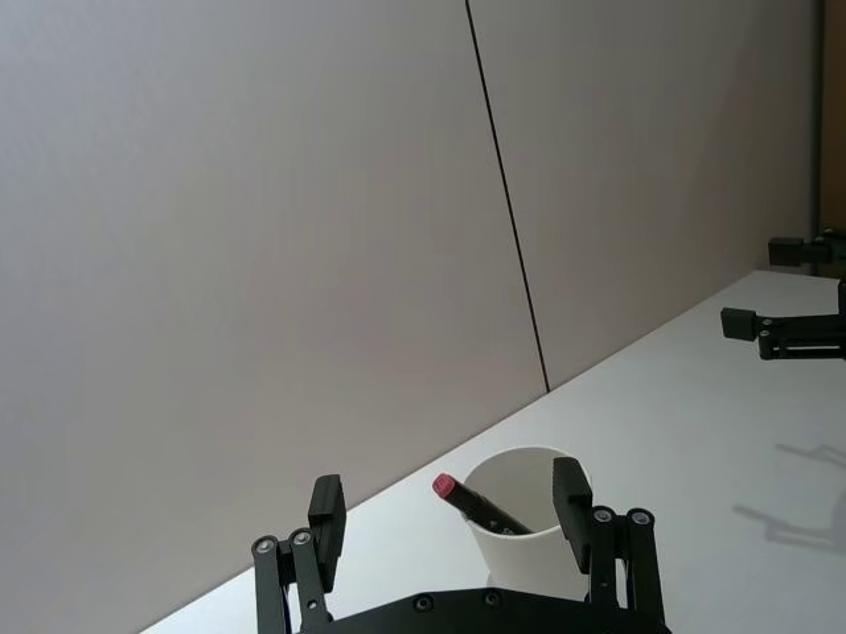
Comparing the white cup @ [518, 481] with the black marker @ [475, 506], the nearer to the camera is the black marker.
